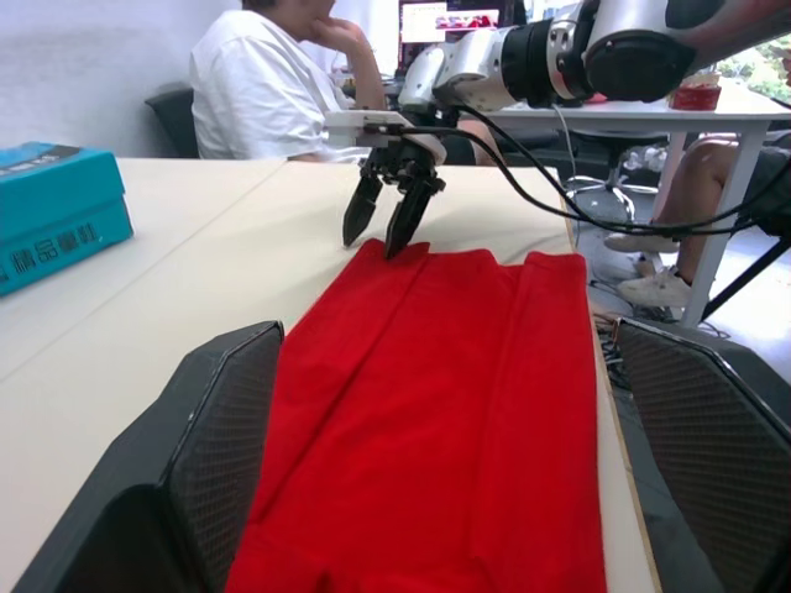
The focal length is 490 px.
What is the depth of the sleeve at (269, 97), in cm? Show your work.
True size ≈ 18.1 cm
Edge pixels: (215, 100), (310, 96)
Size in pixels = √((310 − 215)² + (100 − 96)²) = 95 px
Distance = focal length × true size / size in pixels = 490 × 18.1 / 95 = 93.4 cm
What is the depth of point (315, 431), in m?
0.260
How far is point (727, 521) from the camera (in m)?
0.068
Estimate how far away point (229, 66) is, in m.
0.906
